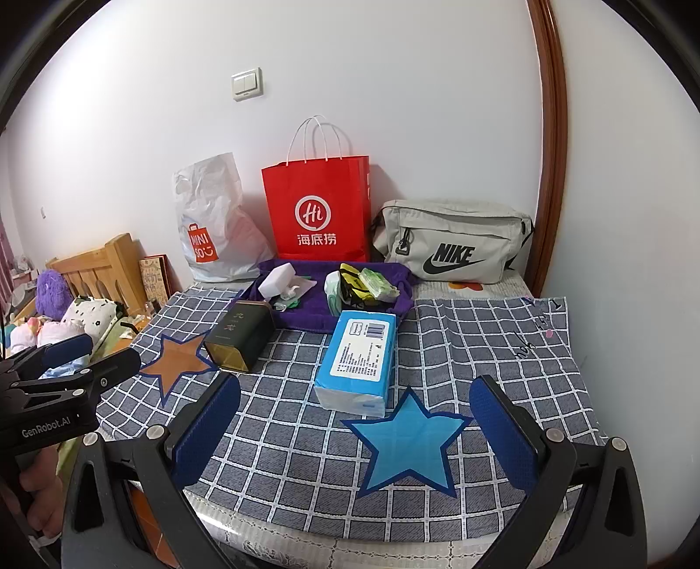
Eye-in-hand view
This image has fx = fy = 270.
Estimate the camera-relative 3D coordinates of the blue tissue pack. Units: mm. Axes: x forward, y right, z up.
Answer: (326, -6, -105)
